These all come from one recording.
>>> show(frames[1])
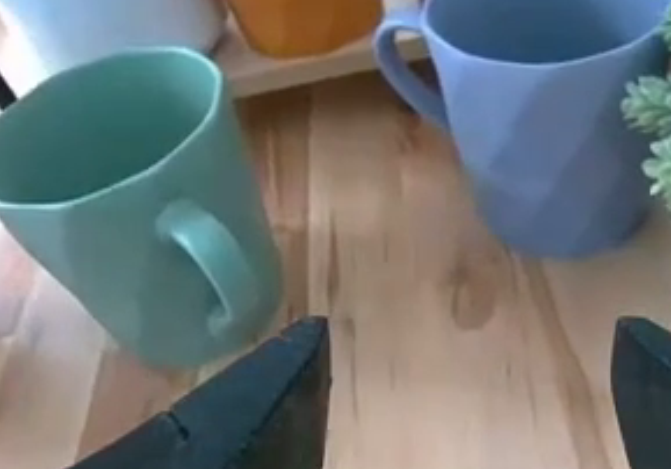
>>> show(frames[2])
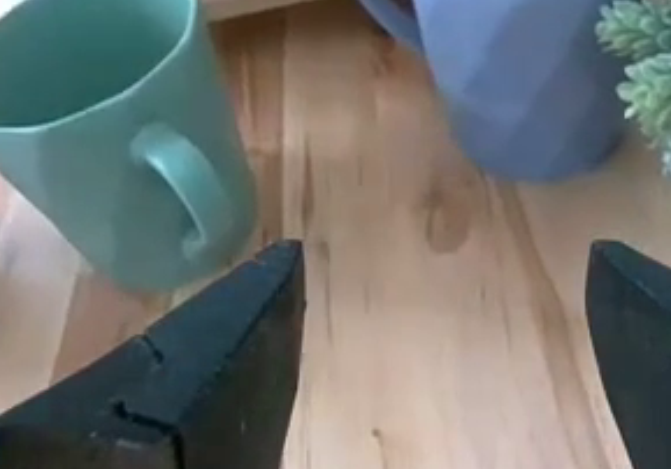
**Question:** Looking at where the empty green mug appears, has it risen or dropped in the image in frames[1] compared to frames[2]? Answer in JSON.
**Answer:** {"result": "dropped"}

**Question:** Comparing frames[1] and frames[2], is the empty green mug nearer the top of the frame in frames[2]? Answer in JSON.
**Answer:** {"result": "yes"}

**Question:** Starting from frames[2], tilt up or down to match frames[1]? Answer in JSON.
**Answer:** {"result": "up"}

